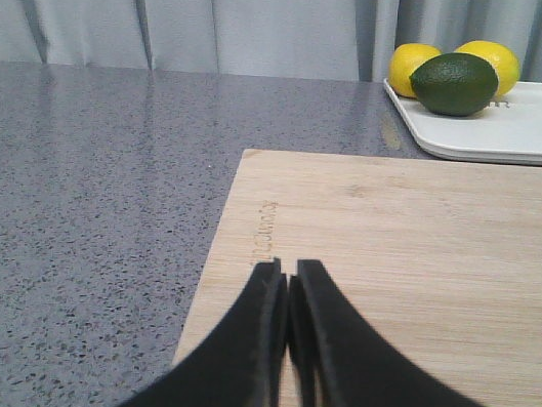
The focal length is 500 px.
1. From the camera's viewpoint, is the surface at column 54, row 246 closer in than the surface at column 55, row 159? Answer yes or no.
yes
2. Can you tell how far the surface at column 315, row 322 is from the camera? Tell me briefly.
Estimated at 9.1 centimeters.
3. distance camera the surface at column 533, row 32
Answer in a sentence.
It's roughly 66.0 centimeters from the lens.
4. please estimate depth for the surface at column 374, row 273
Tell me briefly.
23.8 centimeters.
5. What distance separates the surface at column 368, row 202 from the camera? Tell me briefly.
30.5 centimeters from the camera.
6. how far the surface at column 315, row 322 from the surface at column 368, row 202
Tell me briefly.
About 22.2 centimeters, straight-line.
